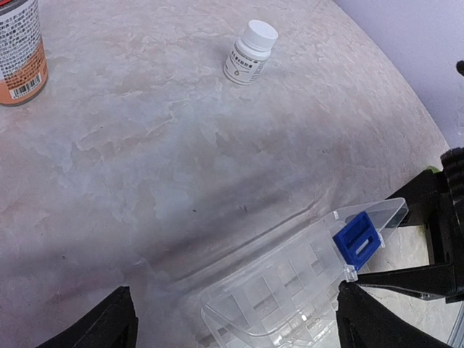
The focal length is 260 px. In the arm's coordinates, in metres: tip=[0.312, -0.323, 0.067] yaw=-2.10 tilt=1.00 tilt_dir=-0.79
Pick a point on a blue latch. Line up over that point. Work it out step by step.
Blue latch: at (358, 241)
Where the gripper would land: (199, 300)
Gap right in the picture ≈ 0.049 m
Gap up in the picture ≈ 0.021 m
Picture right, in the arm's axes = (cos(yaw), sin(yaw)) = (cos(-2.10), sin(-2.10)) = (-0.505, -0.863)
Picture up, in the arm's axes = (-sin(yaw), cos(yaw)) = (0.863, -0.505)
Move = gap right * picture right + gap up * picture up = 0.049 * (-0.505, -0.863) + 0.021 * (0.863, -0.505) = (-0.007, -0.053) m
Target = tip + move = (0.312, -0.323) + (-0.007, -0.053) = (0.305, -0.376) m
Length of the move = sqrt((-0.007)^2 + (-0.053)^2) = 0.053 m
Lined up before the move (within 0.02 m)? 0.053 >= 0.02, so no
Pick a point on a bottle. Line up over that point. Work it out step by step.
Bottle: at (250, 54)
Where the gripper would land: (199, 300)
Gap right in the picture ≈ 0.025 m
Gap up in the picture ≈ 0.189 m
Picture right, in the arm's axes = (cos(yaw), sin(yaw)) = (cos(-2.10), sin(-2.10)) = (-0.505, -0.863)
Picture up, in the arm's axes = (-sin(yaw), cos(yaw)) = (0.863, -0.505)
Move = gap right * picture right + gap up * picture up = 0.025 * (-0.505, -0.863) + 0.189 * (0.863, -0.505) = (0.150, -0.117) m
Target = tip + move = (0.312, -0.323) + (0.150, -0.117) = (0.462, -0.440) m
Length of the move = sqrt(0.150^2 + (-0.117)^2) = 0.190 m
Lined up before the move (within 0.02 m)? 0.190 >= 0.02, so no
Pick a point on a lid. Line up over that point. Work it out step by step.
Lid: at (259, 35)
Where the gripper would land: (199, 300)
Gap right in the picture ≈ 0.025 m
Gap up in the picture ≈ 0.191 m
Picture right, in the arm's axes = (cos(yaw), sin(yaw)) = (cos(-2.10), sin(-2.10)) = (-0.505, -0.863)
Picture up, in the arm's axes = (-sin(yaw), cos(yaw)) = (0.863, -0.505)
Move = gap right * picture right + gap up * picture up = 0.025 * (-0.505, -0.863) + 0.191 * (0.863, -0.505) = (0.152, -0.118) m
Target = tip + move = (0.312, -0.323) + (0.152, -0.118) = (0.464, -0.441) m
Length of the move = sqrt(0.152^2 + (-0.118)^2) = 0.192 m
Lined up before the move (within 0.02 m)? 0.192 >= 0.02, so no
